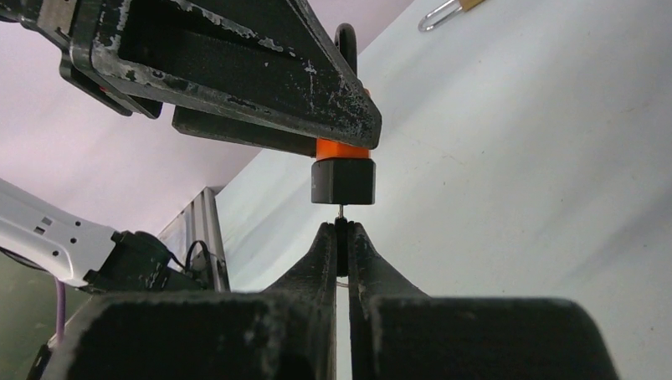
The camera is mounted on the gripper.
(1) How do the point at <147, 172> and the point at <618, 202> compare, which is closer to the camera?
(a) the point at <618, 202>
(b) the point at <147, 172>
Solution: (a) the point at <618, 202>
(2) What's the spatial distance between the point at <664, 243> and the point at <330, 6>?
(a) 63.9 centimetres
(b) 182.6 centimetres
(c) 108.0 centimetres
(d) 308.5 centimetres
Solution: (a) 63.9 centimetres
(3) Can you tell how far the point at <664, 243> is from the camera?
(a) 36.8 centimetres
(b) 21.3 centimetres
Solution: (b) 21.3 centimetres
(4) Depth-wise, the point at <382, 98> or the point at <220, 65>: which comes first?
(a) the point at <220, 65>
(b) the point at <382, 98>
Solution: (a) the point at <220, 65>
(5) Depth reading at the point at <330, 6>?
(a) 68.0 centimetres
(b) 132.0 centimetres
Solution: (a) 68.0 centimetres
